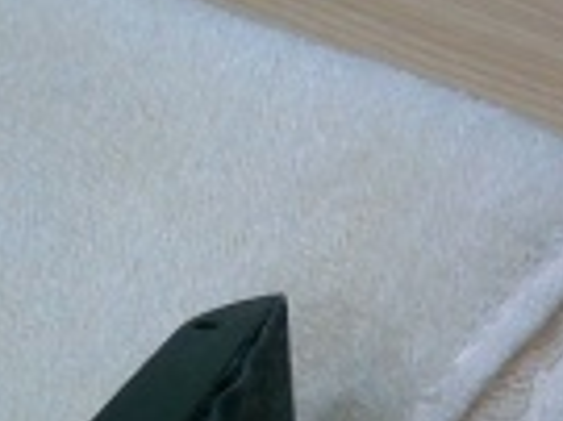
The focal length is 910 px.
Pick the farther one: point (x=39, y=227) or point (x=490, y=252).
Point (x=39, y=227)
Give the depth of point (x=10, y=356) relative to the camera. No need to be exact. Don't use digits.
Thirteen centimetres
What's the camera depth reading for point (x=235, y=60)? No need to be exact. Don't use digits.
Fourteen centimetres
